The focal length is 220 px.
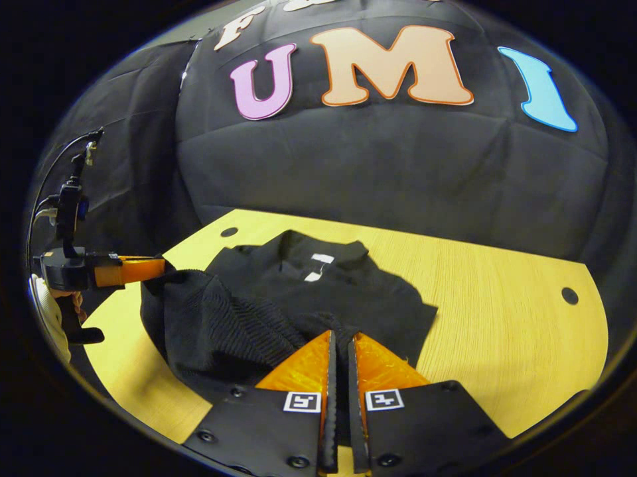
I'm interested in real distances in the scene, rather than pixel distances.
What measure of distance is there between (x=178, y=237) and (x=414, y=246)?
3.561 feet

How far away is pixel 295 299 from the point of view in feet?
0.931

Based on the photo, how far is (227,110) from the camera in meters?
0.587

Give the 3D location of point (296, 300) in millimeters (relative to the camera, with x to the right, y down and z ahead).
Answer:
(-30, 93, 282)

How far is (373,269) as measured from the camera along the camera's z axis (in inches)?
13.06

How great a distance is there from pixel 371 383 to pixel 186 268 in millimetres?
476

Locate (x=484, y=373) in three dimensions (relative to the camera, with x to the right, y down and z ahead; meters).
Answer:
(0.192, 0.174, 0.149)

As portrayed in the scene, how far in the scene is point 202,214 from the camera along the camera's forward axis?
899 millimetres

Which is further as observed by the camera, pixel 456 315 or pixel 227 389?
pixel 456 315

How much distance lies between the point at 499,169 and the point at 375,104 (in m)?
0.323

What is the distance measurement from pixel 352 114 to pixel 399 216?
31.3 centimetres

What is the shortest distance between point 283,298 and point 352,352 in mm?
200

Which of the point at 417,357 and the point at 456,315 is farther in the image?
the point at 456,315

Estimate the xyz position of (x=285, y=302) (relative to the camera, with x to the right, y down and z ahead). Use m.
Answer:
(-0.045, 0.096, 0.282)

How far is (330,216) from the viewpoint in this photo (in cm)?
60.9

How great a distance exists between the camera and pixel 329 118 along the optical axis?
0.472 meters

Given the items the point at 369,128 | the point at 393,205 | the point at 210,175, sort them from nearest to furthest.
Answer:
the point at 369,128 → the point at 393,205 → the point at 210,175

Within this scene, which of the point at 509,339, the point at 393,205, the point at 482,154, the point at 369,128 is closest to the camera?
the point at 509,339

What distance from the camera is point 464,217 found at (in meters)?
0.430

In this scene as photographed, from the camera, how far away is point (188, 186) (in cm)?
85.9

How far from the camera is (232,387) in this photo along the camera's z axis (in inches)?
2.42

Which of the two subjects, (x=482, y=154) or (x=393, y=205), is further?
(x=393, y=205)

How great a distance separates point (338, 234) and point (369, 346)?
38.6cm
